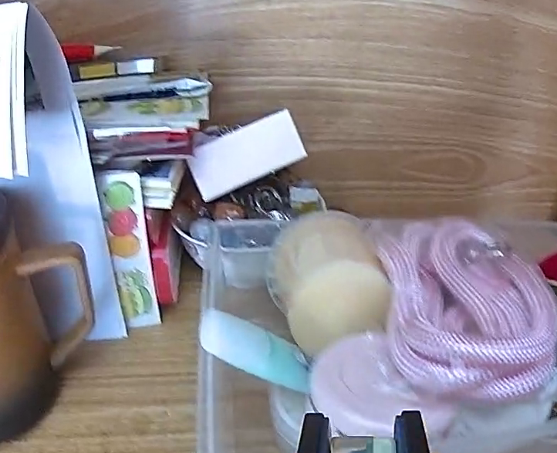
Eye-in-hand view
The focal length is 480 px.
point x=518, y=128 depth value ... 38.0 cm
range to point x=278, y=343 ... 19.7 cm
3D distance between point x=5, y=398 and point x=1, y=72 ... 15.6 cm
